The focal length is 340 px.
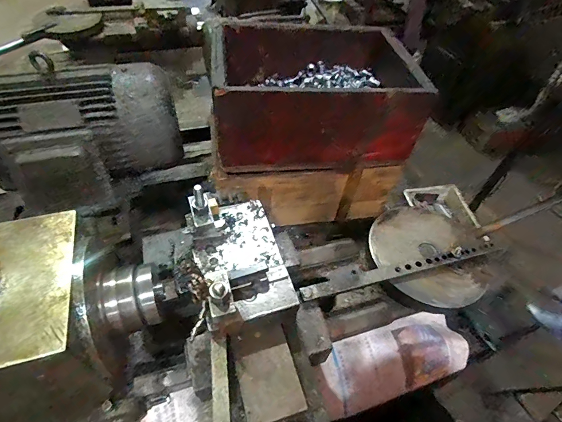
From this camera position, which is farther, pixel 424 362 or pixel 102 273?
pixel 424 362

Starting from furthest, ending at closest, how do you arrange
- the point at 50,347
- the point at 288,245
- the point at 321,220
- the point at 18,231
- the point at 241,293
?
the point at 321,220 > the point at 288,245 > the point at 241,293 > the point at 18,231 > the point at 50,347

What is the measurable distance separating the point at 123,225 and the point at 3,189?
7.74 inches

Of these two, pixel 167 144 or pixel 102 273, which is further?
pixel 167 144

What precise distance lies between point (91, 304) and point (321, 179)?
43.6 cm

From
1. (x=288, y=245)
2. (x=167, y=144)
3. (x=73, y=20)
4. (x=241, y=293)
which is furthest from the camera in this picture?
(x=73, y=20)

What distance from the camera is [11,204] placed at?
0.582 m

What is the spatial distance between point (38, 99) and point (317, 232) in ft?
1.791

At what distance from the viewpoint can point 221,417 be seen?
357 mm

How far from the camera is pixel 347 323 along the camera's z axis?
18.94 inches

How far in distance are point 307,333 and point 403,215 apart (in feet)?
0.882

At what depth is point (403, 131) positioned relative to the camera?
23.27 inches

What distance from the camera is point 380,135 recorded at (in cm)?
59.1

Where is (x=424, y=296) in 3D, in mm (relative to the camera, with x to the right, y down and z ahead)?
(207, 124, 493)

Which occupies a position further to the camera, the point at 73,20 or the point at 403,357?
the point at 73,20

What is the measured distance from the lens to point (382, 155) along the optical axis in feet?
2.070

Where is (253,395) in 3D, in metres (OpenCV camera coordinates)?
(-0.031, 0.209, 0.387)

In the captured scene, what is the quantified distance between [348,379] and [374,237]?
22.4 cm

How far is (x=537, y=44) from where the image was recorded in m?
0.623

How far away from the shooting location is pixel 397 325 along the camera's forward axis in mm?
572

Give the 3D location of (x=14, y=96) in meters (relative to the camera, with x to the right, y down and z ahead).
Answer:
(-0.402, -0.173, 0.516)

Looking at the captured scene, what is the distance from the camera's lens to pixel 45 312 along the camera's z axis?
29.6 cm

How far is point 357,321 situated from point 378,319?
0.035 meters
